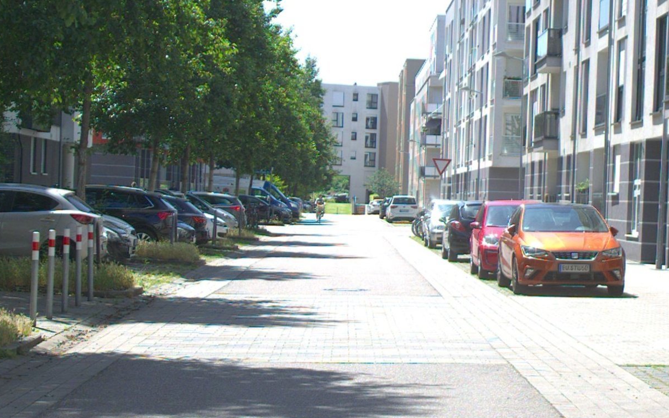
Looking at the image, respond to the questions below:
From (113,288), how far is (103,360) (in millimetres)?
9773

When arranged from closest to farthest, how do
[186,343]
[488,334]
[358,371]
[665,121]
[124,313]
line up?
[358,371]
[186,343]
[488,334]
[124,313]
[665,121]

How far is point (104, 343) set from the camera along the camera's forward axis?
63.6 feet

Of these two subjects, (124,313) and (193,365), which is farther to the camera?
(124,313)

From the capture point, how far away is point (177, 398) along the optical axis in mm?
13938

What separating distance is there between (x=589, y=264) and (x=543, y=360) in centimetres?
1172

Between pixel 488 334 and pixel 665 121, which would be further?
pixel 665 121

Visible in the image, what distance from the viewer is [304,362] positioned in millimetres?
17192

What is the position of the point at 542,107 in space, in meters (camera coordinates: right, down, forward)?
(8.67, -4.21, 79.19)

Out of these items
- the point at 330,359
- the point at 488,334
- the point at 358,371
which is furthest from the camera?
the point at 488,334

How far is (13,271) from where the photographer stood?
26.9 m

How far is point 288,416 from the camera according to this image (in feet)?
42.3

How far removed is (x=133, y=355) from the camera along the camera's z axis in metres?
17.8

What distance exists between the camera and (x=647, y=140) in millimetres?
48938

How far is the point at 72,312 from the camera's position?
22887 mm

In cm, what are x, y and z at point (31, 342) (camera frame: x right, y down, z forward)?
(-290, 127, 1812)

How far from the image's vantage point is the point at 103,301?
24996 millimetres

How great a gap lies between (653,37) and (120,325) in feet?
97.3

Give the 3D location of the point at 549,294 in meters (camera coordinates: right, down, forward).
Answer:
(3.36, 1.32, 29.52)

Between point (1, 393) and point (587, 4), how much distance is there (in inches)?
2039

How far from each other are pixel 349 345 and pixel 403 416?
6.22 metres

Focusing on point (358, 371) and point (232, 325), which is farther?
point (232, 325)

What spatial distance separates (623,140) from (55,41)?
97.4 feet
